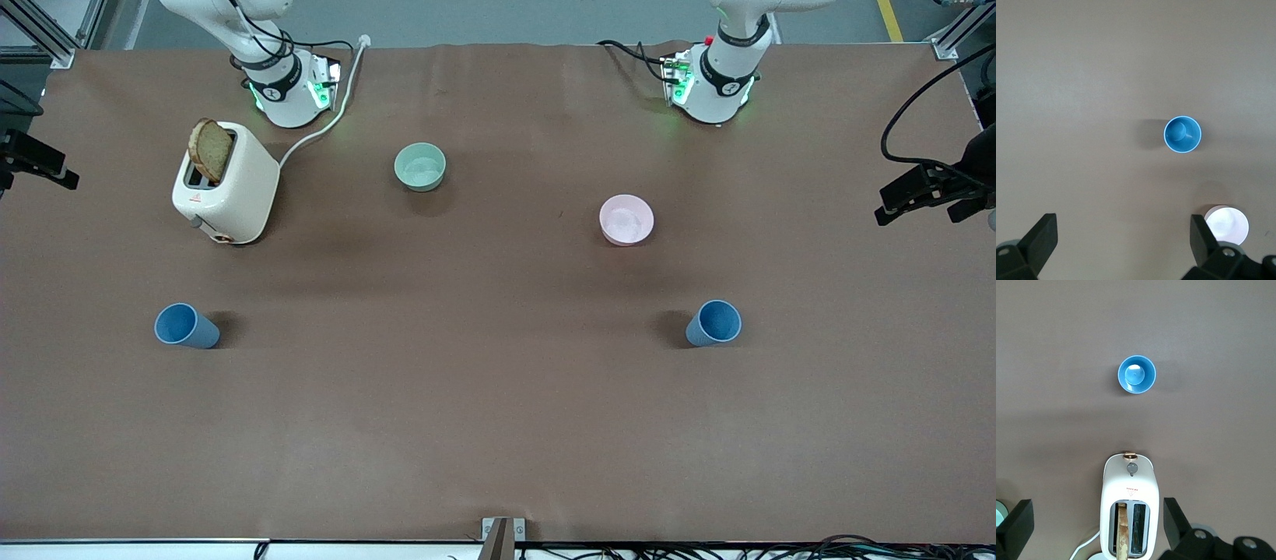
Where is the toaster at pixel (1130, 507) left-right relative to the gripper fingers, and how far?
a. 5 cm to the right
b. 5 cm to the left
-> a
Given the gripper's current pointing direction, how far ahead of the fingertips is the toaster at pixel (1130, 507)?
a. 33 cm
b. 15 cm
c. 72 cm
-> a
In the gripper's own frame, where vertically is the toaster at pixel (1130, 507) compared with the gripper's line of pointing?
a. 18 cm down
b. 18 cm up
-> a
